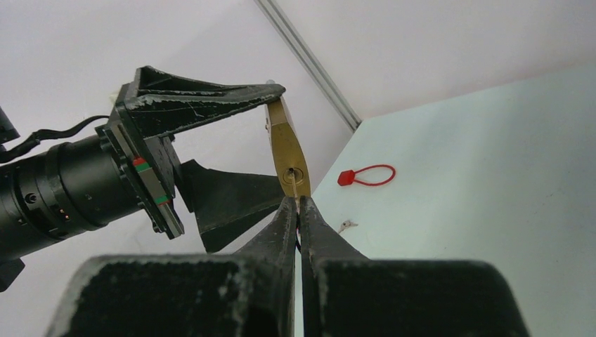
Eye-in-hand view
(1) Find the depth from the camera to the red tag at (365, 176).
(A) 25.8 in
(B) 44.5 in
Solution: A
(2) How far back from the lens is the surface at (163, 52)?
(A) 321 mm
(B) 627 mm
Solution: B
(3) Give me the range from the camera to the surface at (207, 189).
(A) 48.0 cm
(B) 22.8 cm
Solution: B
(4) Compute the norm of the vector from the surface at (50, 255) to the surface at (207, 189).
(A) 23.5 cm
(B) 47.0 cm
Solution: B
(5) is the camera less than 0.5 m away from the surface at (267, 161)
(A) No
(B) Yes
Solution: A
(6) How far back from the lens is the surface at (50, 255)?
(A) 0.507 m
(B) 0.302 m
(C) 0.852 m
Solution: A
